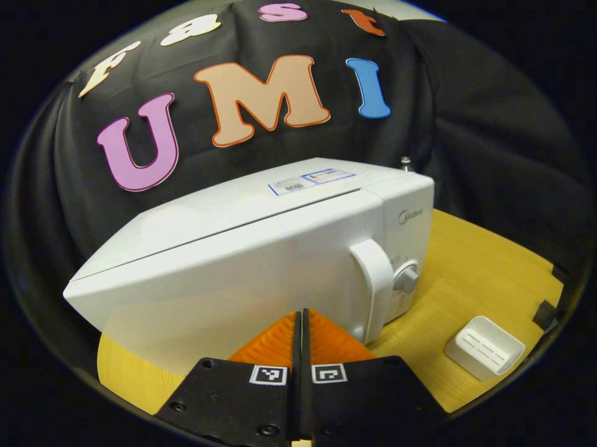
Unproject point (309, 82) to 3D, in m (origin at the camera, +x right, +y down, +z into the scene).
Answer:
(0.033, -0.482, 0.451)

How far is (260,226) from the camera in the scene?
12.9cm

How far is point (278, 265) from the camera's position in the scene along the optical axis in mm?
128

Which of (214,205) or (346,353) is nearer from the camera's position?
(346,353)

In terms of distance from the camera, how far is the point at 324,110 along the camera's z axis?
0.505 m

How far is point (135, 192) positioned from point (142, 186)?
0.033m

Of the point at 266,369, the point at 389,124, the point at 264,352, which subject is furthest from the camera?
the point at 389,124

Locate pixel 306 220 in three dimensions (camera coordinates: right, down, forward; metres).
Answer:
(0.005, -0.002, 0.128)

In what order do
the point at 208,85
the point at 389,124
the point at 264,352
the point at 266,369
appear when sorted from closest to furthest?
the point at 266,369
the point at 264,352
the point at 208,85
the point at 389,124

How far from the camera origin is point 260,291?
132 mm

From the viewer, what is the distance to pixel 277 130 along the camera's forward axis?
1.612ft

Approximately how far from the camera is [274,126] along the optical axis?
0.485m

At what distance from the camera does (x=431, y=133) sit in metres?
0.643

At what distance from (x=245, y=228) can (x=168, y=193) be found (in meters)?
0.475

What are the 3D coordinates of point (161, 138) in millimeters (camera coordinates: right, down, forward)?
(-370, -266, 397)

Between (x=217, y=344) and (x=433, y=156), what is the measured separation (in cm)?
100.4

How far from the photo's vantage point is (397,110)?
1.860ft

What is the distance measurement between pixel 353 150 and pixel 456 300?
0.558m

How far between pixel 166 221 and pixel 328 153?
50.8 centimetres

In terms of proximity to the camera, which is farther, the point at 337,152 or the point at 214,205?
the point at 337,152

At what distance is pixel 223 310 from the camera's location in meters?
0.130

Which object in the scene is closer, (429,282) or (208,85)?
(429,282)

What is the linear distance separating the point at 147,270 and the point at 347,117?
65.7 cm
